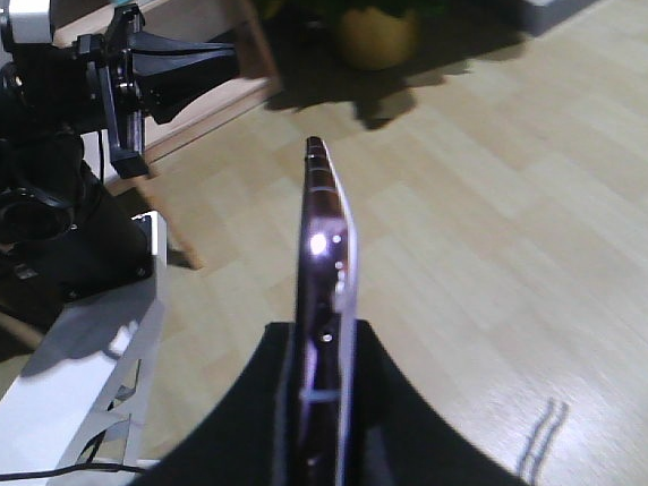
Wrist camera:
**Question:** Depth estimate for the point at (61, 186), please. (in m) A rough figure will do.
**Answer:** About 0.4 m.

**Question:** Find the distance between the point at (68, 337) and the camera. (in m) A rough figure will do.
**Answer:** 0.6 m.

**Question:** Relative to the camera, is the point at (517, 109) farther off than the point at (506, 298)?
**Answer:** yes

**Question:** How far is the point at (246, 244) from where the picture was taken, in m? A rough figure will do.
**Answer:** It's about 1.6 m away.

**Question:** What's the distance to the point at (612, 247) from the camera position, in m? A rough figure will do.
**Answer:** 1.3 m from the camera.

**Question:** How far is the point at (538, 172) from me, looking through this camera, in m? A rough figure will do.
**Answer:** It's about 1.5 m away.

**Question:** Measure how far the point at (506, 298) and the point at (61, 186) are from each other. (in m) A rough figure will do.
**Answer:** I'd say 1.0 m.

